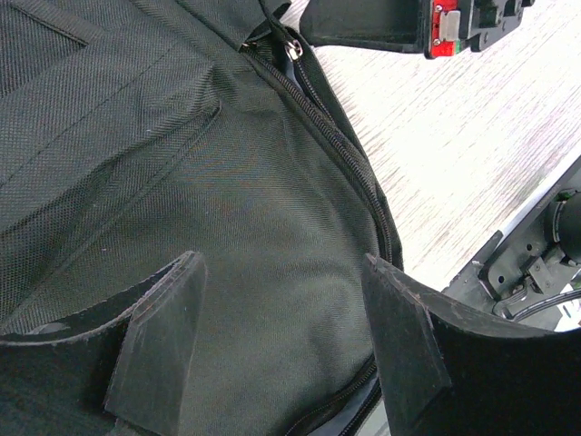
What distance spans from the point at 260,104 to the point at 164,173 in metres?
0.07

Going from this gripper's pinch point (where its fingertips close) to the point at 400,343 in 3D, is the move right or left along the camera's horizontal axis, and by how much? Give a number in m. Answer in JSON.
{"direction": "right", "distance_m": 0.035}

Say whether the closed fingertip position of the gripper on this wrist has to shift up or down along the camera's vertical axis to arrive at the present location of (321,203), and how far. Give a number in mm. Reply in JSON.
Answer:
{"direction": "up", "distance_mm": 28}

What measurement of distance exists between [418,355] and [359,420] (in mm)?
189

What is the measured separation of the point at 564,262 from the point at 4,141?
0.39m

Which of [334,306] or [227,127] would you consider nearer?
[227,127]

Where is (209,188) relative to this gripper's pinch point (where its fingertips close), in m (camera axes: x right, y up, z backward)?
(-0.041, 0.035, -0.044)

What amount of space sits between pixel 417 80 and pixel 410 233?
0.391 ft

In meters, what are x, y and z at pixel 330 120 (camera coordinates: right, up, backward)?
(0.024, 0.061, -0.217)

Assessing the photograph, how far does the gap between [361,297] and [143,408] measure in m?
0.17

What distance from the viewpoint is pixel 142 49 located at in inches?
6.35

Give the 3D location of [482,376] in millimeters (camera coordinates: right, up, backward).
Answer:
(33, -27, -60)

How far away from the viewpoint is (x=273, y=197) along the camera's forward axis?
0.677 feet

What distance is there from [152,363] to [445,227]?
24.8cm

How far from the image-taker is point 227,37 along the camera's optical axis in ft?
0.65

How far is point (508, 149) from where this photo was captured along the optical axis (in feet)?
0.99

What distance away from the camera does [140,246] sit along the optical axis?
18.3 centimetres

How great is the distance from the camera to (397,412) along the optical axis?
4.17 inches

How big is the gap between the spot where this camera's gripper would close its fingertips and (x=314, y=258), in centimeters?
7.1

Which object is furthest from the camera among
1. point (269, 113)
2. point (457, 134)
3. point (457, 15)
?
point (457, 134)

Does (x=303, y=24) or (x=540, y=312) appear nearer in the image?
(x=303, y=24)

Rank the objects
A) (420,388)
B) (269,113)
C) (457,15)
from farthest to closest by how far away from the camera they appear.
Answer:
(269,113) → (457,15) → (420,388)

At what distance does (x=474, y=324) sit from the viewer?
0.251ft

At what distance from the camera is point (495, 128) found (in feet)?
0.98

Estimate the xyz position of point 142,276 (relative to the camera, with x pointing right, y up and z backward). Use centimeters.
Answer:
(-7.7, -2.9, -18.4)

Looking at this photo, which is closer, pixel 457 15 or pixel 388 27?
pixel 457 15

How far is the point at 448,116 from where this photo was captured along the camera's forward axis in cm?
28.4
